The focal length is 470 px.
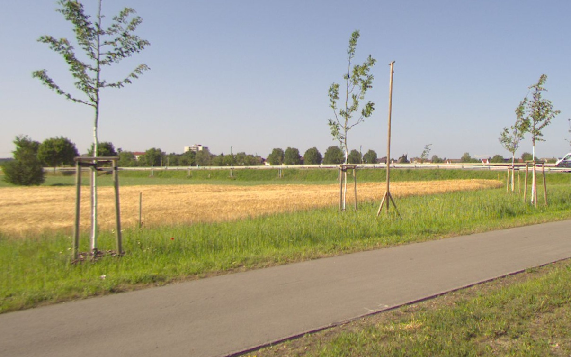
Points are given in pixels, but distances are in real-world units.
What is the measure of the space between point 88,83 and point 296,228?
5262 mm

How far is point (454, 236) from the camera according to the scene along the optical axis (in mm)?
10575

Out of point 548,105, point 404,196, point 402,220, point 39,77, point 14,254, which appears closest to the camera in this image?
point 39,77

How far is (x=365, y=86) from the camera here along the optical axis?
16.8 meters

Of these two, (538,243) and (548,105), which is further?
(548,105)

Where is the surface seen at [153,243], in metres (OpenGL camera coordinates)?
(-2.57, -1.24, -9.80)

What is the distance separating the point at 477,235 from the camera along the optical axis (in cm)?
1058

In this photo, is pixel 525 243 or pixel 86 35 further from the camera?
pixel 525 243

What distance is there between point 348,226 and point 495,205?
596 cm

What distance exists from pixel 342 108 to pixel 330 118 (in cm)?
58

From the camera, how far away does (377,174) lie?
68728 millimetres

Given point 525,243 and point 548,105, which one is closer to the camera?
point 525,243

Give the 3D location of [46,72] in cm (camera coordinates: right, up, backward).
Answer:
(-394, 170, -832)

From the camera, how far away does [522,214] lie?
46.3 ft

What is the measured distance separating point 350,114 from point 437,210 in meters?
5.40

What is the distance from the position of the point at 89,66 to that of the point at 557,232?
10.6 metres

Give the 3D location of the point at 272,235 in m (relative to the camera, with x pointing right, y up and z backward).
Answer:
(-0.24, -1.24, -10.72)

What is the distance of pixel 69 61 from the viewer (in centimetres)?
845

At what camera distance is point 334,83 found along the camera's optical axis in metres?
17.2

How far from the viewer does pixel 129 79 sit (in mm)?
8932

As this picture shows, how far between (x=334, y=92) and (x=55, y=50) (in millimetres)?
10553

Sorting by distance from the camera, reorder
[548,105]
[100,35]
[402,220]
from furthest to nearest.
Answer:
[548,105], [402,220], [100,35]

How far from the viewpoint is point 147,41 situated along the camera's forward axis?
29.3 ft
